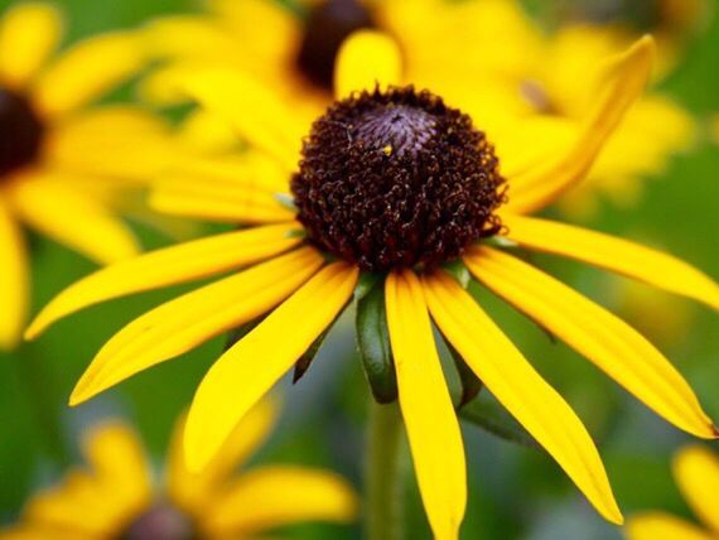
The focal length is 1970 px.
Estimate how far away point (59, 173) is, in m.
0.22
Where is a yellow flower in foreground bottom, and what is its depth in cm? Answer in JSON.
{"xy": [401, 239], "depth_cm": 16.5}
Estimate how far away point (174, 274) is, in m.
0.16
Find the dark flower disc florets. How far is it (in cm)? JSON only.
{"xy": [397, 181], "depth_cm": 16.6}
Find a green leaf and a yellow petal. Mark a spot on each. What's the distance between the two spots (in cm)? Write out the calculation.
Green leaf: at (376, 345), depth ≈ 15.6 cm
Yellow petal: at (167, 270), depth ≈ 16.3 cm
Offset in the image plane ≈ 1.8 cm
Depth offset = 16.3 - 15.6 = 0.7 cm
Distance = √(offset in the image plane² + depth offset²) = √(1.8² + 0.7²) = 1.9 cm
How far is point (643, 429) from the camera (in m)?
0.23
